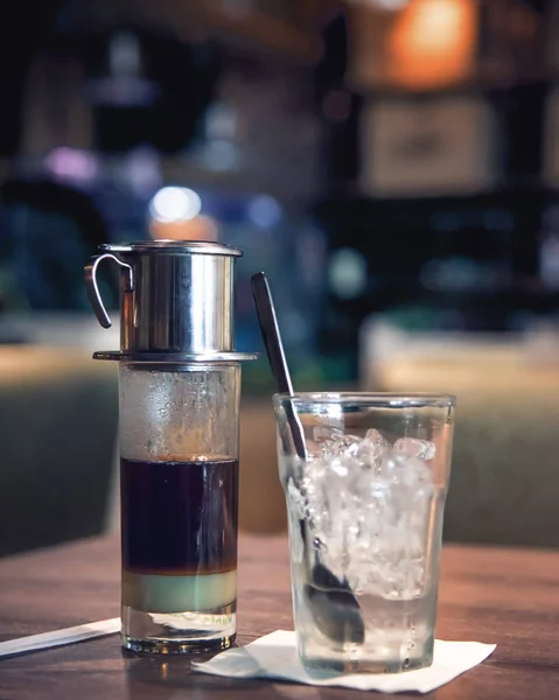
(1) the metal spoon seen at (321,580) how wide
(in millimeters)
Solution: about 31 millimeters
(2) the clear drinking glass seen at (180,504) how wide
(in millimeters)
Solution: about 59 millimeters
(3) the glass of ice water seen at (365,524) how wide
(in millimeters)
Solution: about 74 millimeters
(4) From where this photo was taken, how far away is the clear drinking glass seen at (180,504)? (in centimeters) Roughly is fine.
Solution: about 90 centimeters
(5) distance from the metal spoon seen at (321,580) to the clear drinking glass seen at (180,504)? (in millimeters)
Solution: about 92 millimeters
